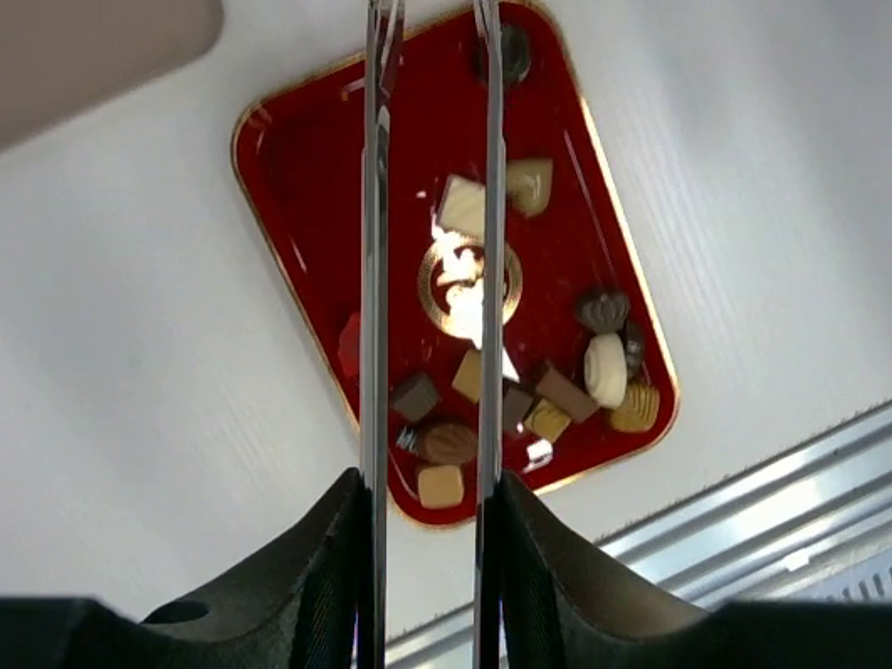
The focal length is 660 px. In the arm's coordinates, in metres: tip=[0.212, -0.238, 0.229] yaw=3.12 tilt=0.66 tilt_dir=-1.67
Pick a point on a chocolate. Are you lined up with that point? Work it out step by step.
Chocolate: at (555, 387)
Where the gripper would land if lowered vertically: (410, 353)
Error right in the image ~ 0.074 m
Error up in the image ~ -0.015 m
Image right, in the arm's axes = (cos(yaw), sin(yaw)) = (cos(3.12), sin(3.12)) = (-1.000, 0.022)
Image up, in the arm's axes = (-sin(yaw), cos(yaw)) = (-0.022, -1.000)
Move = error right * image right + error up * image up = 0.074 * (-1.000, 0.022) + (-0.015) * (-0.022, -1.000) = (-0.074, 0.017) m
Target = tip + move = (0.212, -0.238) + (-0.074, 0.017) = (0.138, -0.221) m
Distance to move = sqrt((-0.074)**2 + 0.017**2) = 0.076 m
Lined up (within 0.02 m)? 0.076 >= 0.02, so no
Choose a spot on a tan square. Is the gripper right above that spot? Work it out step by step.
Tan square: at (439, 483)
Where the gripper would land if lowered vertically: (410, 353)
Error right in the image ~ 0.015 m
Error up in the image ~ -0.071 m
Image right, in the arm's axes = (cos(yaw), sin(yaw)) = (cos(3.12), sin(3.12)) = (-1.000, 0.022)
Image up, in the arm's axes = (-sin(yaw), cos(yaw)) = (-0.022, -1.000)
Move = error right * image right + error up * image up = 0.015 * (-1.000, 0.022) + (-0.071) * (-0.022, -1.000) = (-0.013, 0.071) m
Target = tip + move = (0.212, -0.238) + (-0.013, 0.071) = (0.199, -0.167) m
Distance to move = sqrt((-0.013)**2 + 0.071**2) = 0.072 m
Lined up (within 0.02 m)? 0.072 >= 0.02, so no
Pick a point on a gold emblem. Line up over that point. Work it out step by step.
Gold emblem: at (451, 269)
Where the gripper would land if lowered vertically: (410, 353)
Error right in the image ~ 0.021 m
Error up in the image ~ 0.044 m
Image right, in the arm's axes = (cos(yaw), sin(yaw)) = (cos(3.12), sin(3.12)) = (-1.000, 0.022)
Image up, in the arm's axes = (-sin(yaw), cos(yaw)) = (-0.022, -1.000)
Move = error right * image right + error up * image up = 0.021 * (-1.000, 0.022) + 0.044 * (-0.022, -1.000) = (-0.022, -0.044) m
Target = tip + move = (0.212, -0.238) + (-0.022, -0.044) = (0.190, -0.282) m
Distance to move = sqrt((-0.022)**2 + (-0.044)**2) = 0.049 m
Lined up before the move (within 0.02 m)? 0.049 >= 0.02, so no
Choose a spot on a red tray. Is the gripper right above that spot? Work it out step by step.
Red tray: at (298, 142)
Where the gripper would land if lowered vertically: (410, 353)
Error right in the image ~ -0.055 m
Error up in the image ~ 0.107 m
Image right, in the arm's axes = (cos(yaw), sin(yaw)) = (cos(3.12), sin(3.12)) = (-1.000, 0.022)
Image up, in the arm's axes = (-sin(yaw), cos(yaw)) = (-0.022, -1.000)
Move = error right * image right + error up * image up = -0.055 * (-1.000, 0.022) + 0.107 * (-0.022, -1.000) = (0.053, -0.108) m
Target = tip + move = (0.212, -0.238) + (0.053, -0.108) = (0.265, -0.346) m
Distance to move = sqrt(0.053**2 + (-0.108)**2) = 0.120 m
Lined up (within 0.02 m)? 0.120 >= 0.02, so no
